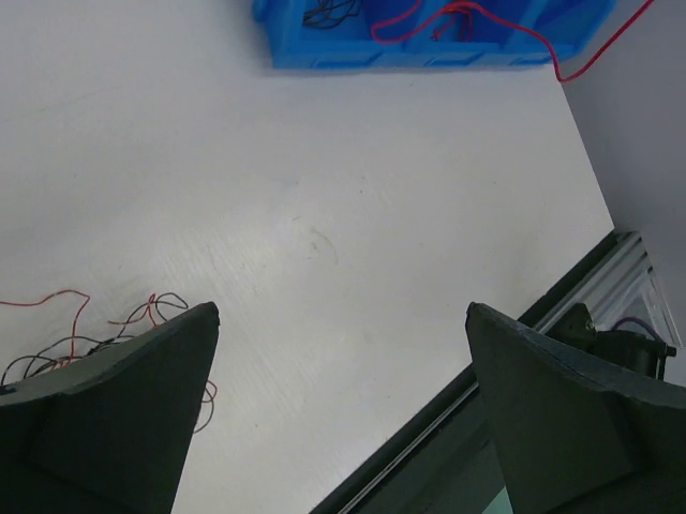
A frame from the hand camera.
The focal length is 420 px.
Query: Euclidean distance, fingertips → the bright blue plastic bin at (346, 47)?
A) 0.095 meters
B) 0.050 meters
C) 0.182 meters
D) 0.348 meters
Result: D
